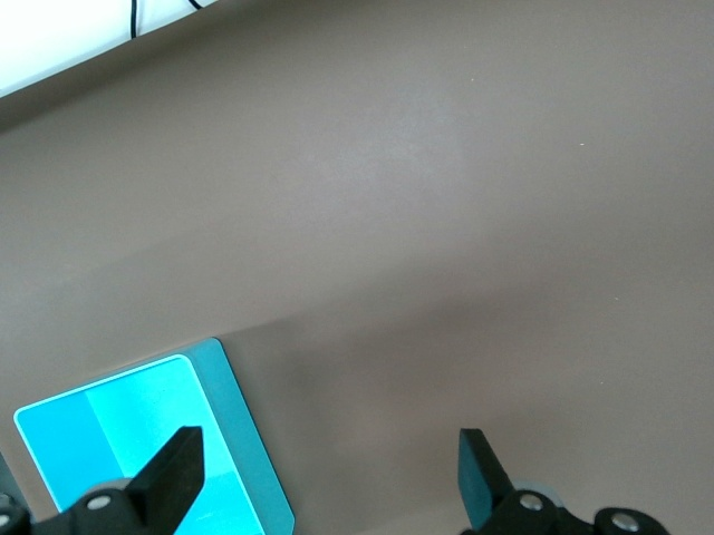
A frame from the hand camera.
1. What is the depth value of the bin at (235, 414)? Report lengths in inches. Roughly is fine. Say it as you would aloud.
twenty-two inches
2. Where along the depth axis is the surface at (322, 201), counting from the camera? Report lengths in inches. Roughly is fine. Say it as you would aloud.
twenty-two inches
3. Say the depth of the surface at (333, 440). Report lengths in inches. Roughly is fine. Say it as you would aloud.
twenty-four inches
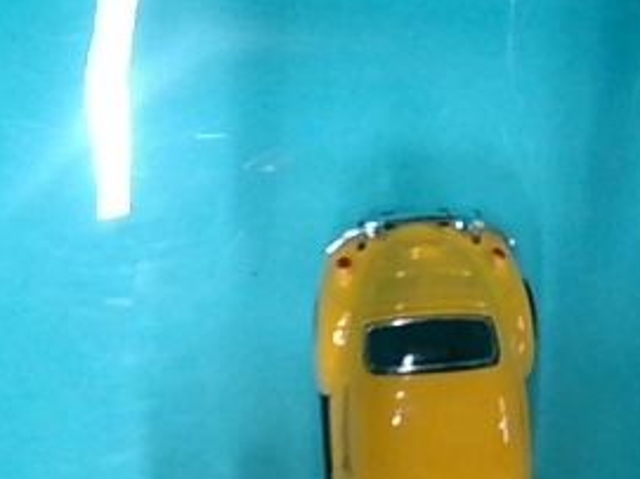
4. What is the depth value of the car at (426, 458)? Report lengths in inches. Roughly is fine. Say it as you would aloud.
seven inches
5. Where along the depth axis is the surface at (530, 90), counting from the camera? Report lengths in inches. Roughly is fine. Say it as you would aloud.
eight inches
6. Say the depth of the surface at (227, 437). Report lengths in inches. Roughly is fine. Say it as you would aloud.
eight inches
